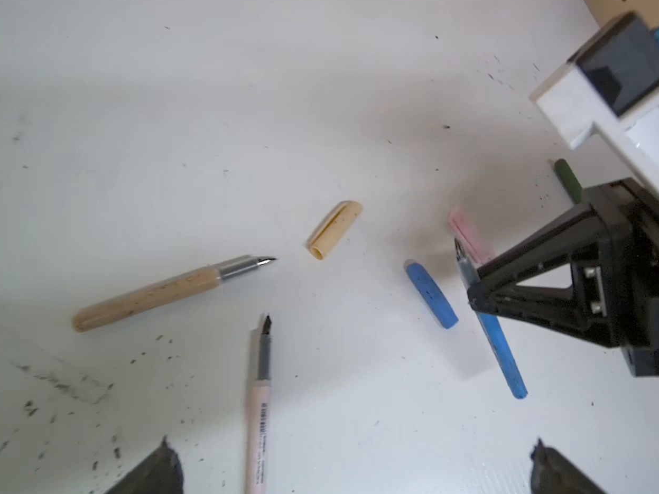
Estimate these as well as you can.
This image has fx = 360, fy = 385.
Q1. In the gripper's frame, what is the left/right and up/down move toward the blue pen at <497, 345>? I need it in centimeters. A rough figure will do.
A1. right: 10 centimeters, then down: 7 centimeters

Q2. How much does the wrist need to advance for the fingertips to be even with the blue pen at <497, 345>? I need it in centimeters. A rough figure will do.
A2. 14 centimeters

